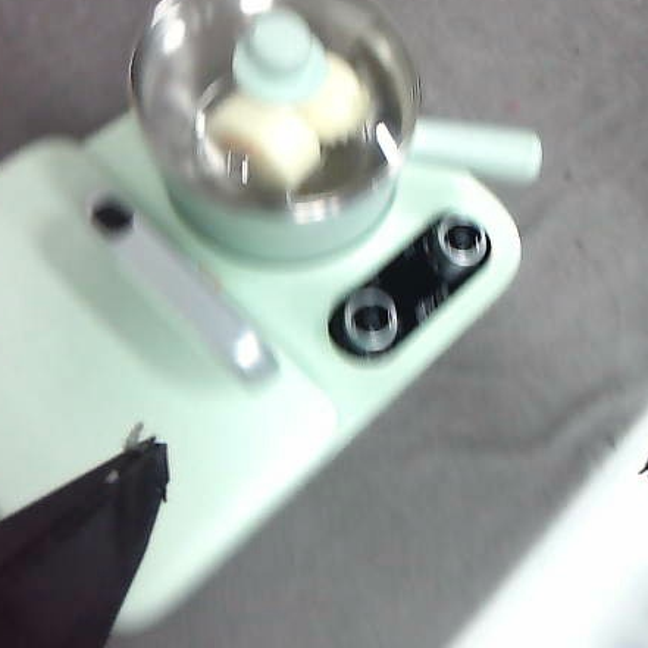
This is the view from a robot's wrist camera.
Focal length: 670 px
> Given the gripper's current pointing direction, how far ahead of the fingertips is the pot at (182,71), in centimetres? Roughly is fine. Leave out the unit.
30
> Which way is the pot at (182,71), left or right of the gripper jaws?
left
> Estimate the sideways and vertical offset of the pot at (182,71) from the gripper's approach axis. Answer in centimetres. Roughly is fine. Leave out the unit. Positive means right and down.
(-13, -6)
